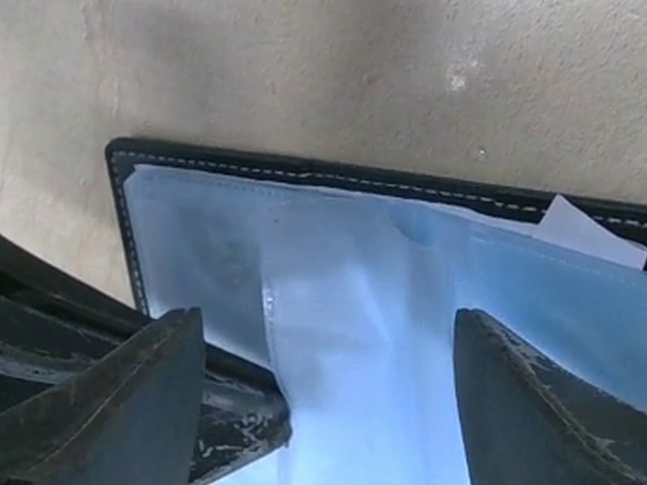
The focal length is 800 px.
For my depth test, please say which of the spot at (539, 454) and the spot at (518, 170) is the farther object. the spot at (518, 170)
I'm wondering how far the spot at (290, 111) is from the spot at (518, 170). ~0.051m
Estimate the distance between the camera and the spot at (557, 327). ~0.149m
